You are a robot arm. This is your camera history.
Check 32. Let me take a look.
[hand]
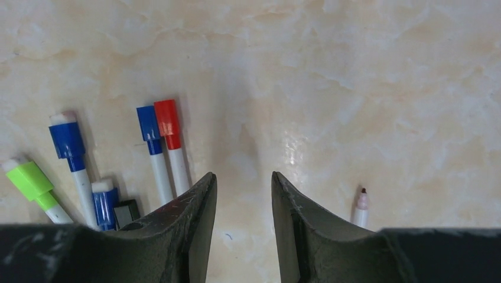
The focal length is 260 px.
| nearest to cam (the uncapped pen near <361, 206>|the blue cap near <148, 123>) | the blue cap |
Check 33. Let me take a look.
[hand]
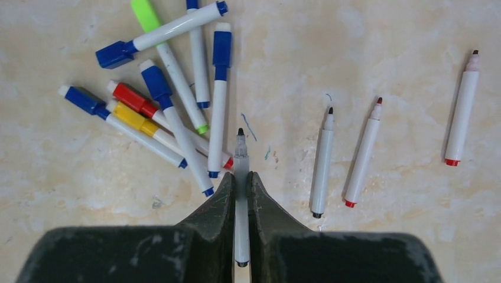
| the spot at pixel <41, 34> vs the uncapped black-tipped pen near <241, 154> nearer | the uncapped black-tipped pen near <241, 154> |
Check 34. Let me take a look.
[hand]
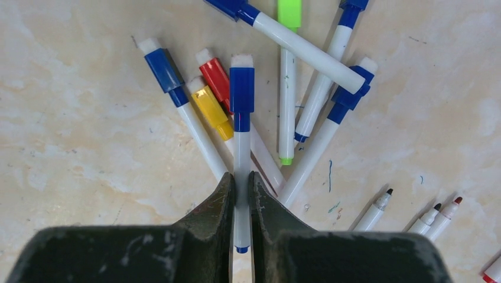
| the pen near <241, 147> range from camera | 13.6 centimeters |
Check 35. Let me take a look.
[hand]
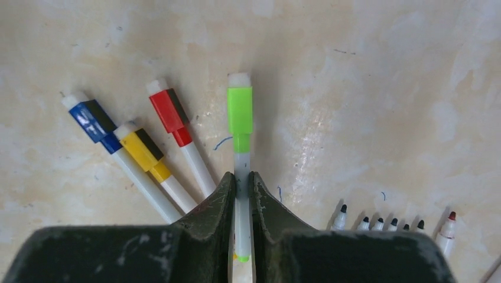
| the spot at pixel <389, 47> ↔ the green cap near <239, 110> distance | 9.2 centimeters |
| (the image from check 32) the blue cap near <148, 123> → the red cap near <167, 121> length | 1.3 centimeters |
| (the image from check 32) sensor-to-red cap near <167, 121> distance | 16.8 centimeters |
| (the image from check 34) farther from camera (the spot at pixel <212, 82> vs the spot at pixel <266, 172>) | the spot at pixel <266, 172> |
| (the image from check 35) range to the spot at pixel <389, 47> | 14.2 centimeters |
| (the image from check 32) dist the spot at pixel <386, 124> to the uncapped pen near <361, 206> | 6.5 centimeters |
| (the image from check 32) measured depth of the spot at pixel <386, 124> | 19.0 centimeters |
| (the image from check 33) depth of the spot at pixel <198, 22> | 16.9 centimeters |
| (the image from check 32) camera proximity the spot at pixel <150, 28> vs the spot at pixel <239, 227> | the spot at pixel <150, 28> |
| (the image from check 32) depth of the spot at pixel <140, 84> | 17.6 centimeters |
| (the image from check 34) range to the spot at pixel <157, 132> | 16.8 centimeters |
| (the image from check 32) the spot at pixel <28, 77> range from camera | 17.1 centimeters |
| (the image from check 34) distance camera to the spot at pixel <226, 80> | 14.6 centimeters |
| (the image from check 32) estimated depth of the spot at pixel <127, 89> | 17.6 centimeters |
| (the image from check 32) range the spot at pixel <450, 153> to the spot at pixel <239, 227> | 17.4 centimeters |
